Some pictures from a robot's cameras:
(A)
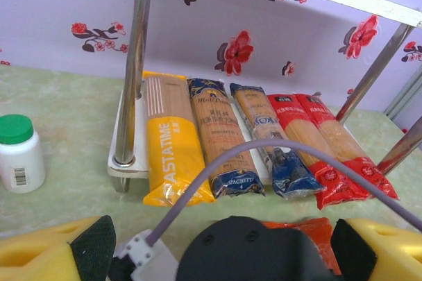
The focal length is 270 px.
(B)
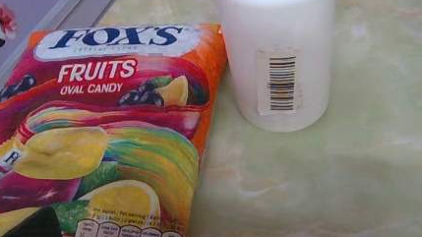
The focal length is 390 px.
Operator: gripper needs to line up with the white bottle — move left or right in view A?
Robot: left
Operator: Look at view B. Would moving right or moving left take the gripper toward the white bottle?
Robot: right
